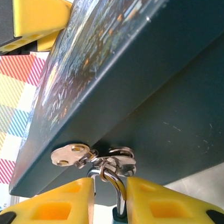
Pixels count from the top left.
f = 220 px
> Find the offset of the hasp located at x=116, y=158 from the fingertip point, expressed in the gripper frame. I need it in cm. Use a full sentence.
I can touch the hasp located at x=116, y=158 with my fingertips by moving 0.3 cm right, 1.4 cm up and 0.3 cm forward.
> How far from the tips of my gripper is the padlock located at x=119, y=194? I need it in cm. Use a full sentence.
From the fingertips, the distance to the padlock located at x=119, y=194 comes to 0.6 cm.
